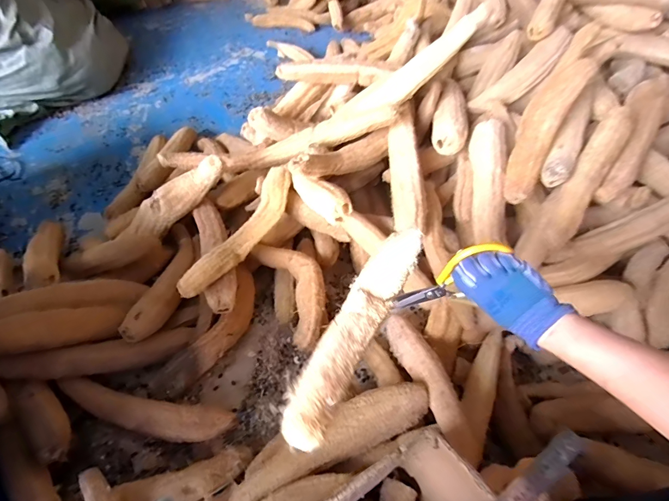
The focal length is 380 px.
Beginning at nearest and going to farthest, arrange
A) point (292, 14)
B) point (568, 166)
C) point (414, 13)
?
point (568, 166)
point (414, 13)
point (292, 14)

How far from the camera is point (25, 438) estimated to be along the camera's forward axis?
673 millimetres

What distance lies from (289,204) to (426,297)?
1.750 ft

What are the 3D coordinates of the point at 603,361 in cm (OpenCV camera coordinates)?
(27.4, 11.4, 39.1)

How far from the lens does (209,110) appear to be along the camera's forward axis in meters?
1.637

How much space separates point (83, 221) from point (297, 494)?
3.317 feet

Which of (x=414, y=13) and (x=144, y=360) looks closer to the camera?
(x=144, y=360)

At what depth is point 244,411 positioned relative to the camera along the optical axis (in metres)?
0.800

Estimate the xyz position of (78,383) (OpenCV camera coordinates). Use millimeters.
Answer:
(-520, 269, 776)

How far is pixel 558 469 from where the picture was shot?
1.566 feet

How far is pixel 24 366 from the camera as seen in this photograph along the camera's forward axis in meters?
0.721

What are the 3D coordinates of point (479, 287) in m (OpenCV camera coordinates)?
(0.179, 0.046, 0.474)

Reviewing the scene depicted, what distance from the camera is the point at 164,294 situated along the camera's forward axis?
86.1 cm

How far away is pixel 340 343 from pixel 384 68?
2.809 feet

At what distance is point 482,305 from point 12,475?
805 mm

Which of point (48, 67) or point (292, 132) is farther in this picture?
point (48, 67)

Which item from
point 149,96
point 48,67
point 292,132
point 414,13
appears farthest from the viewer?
point 149,96

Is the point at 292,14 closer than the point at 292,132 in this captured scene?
No

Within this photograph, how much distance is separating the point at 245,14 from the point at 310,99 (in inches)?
70.05

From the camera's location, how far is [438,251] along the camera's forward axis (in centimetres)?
85.1

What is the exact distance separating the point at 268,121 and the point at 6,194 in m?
0.922

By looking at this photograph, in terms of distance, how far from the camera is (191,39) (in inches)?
83.98

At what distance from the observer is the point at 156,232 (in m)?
0.987
